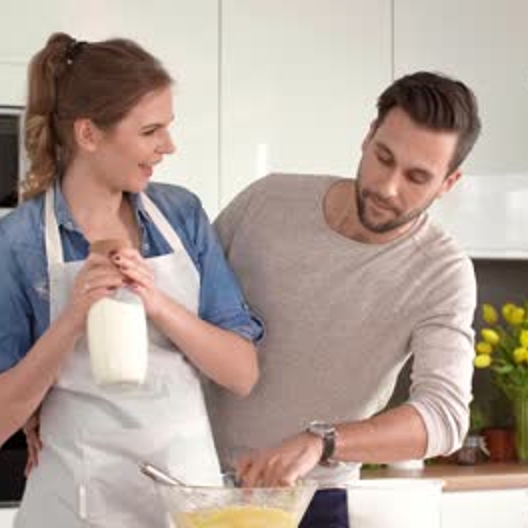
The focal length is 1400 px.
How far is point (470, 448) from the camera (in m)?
4.02
